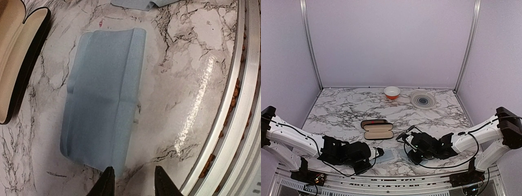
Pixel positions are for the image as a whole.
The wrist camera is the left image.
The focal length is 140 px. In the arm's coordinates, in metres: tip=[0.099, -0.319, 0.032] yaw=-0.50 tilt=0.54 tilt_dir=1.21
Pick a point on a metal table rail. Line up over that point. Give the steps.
Metal table rail: at (240, 106)
Going straight down, the gripper lands at: (136, 162)
Error right in the image ≈ 0.110 m
Error up in the image ≈ 0.047 m
Image right, in the arm's axes = (cos(yaw), sin(yaw)) = (cos(-0.50), sin(-0.50)) = (0.878, -0.479)
Image up, in the arm's axes = (-sin(yaw), cos(yaw)) = (0.479, 0.878)
Move = error right · image right + error up · image up = 0.110 · (0.878, -0.479) + 0.047 · (0.479, 0.878) = (0.119, -0.011) m
Goal = tip + move = (0.099, -0.319) + (0.119, -0.011) = (0.218, -0.330) m
Length of the move = √(0.119² + (-0.011)²) = 0.120 m
Already lined up (within 0.02 m)? 0.120 ≥ 0.02, so no
